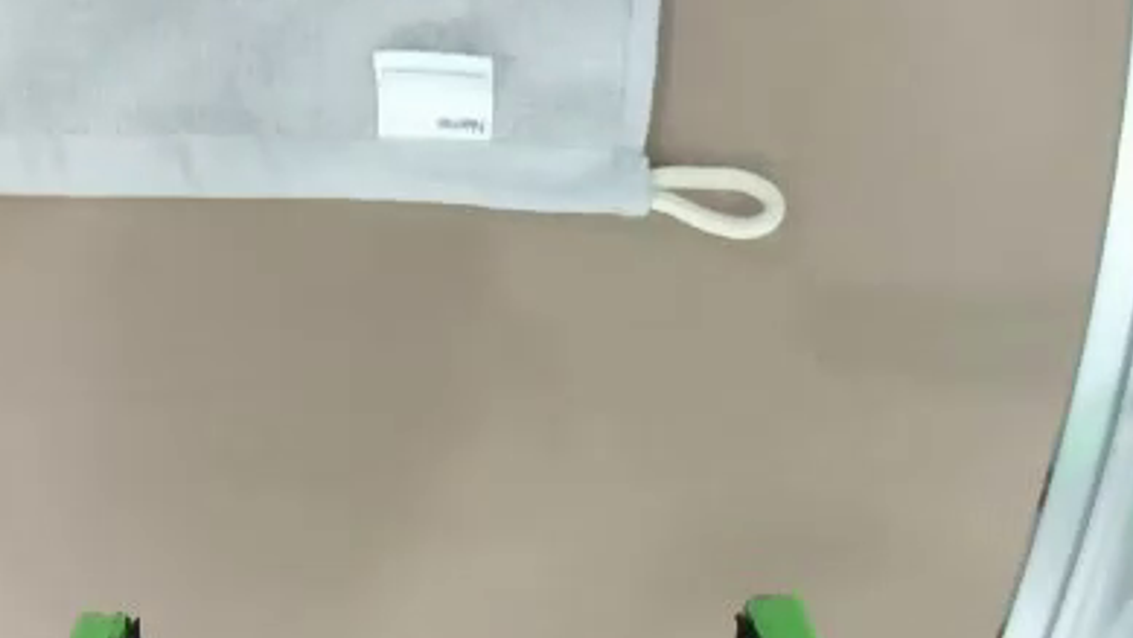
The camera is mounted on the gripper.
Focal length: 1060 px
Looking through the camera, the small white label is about 276mm away.
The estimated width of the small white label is 31mm.
